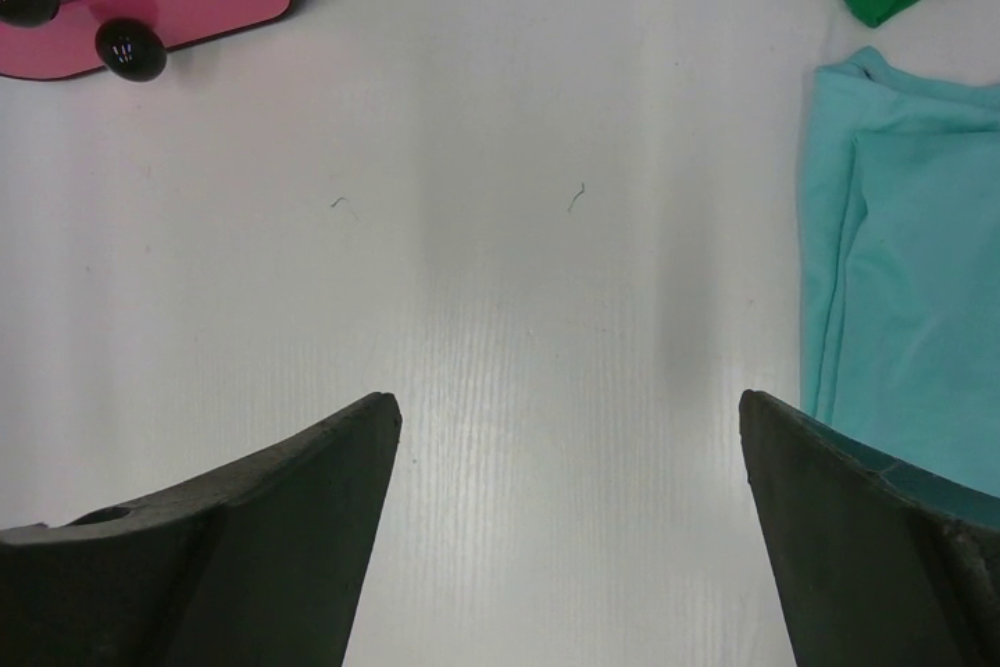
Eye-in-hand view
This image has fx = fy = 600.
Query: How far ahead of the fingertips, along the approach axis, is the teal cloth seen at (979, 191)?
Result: 14.2 centimeters
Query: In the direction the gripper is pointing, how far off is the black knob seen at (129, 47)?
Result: 22.6 centimeters
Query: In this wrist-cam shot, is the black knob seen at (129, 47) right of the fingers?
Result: no
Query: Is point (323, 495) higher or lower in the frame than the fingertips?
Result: lower
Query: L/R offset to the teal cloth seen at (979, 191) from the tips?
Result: 18.9 centimeters to the right
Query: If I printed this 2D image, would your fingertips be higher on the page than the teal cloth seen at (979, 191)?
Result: no
